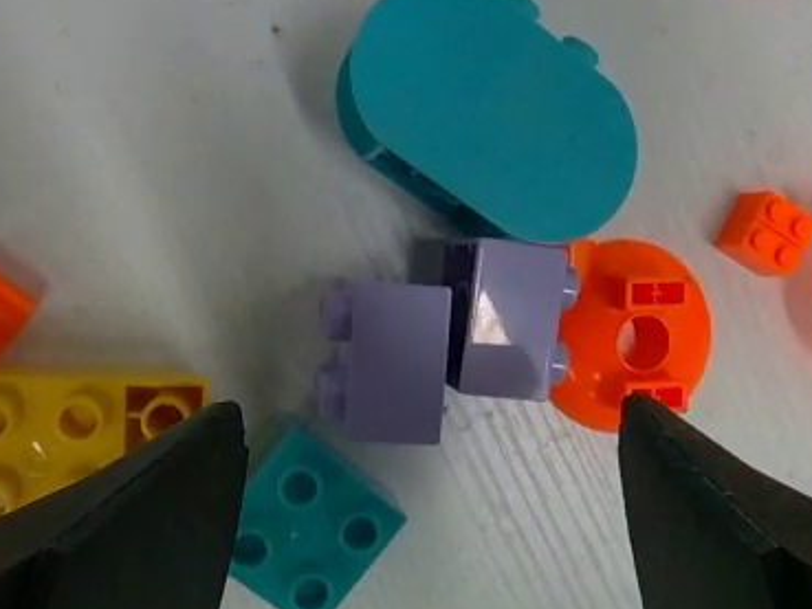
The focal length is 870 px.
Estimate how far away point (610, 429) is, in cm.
21.1
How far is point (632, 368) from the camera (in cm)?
20.5
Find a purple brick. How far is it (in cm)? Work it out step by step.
Location: (381, 388)
Edges: (376, 441), (387, 281)
Size in pixels = √((387 − 376)² + (441 − 281)²) = 160 px
Real size ≈ 3.2 cm
Distance from the camera = focal length × real size ÷ size in pixels = 870 × 3.2 ÷ 160 = 17.4 cm
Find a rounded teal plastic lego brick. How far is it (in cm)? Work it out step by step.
Location: (485, 113)
Edges: (366, 20), (618, 204)
Size in pixels = √((618 − 366)² + (204 − 20)²) = 312 px
Real size ≈ 6.2 cm
Distance from the camera = focal length × real size ÷ size in pixels = 870 × 6.2 ÷ 312 = 17.3 cm
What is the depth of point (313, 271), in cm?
19.5
